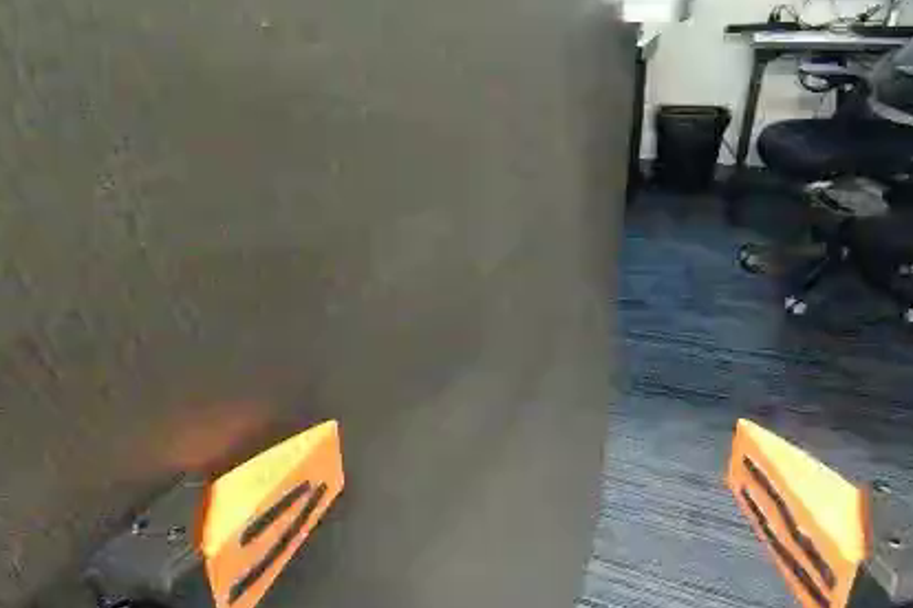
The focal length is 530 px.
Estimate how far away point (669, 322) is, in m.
1.775
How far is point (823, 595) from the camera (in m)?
0.125
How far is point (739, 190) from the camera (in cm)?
273.6
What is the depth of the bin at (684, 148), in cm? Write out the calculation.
Actual span ≈ 32.4 cm
Opposite edges: (656, 147), (720, 150)
Apparent span = √((720 − 656)² + (150 − 147)²) = 64 px
Depth = focal length × actual span / apparent span = 530 × 32.4 / 64 = 268.3 cm
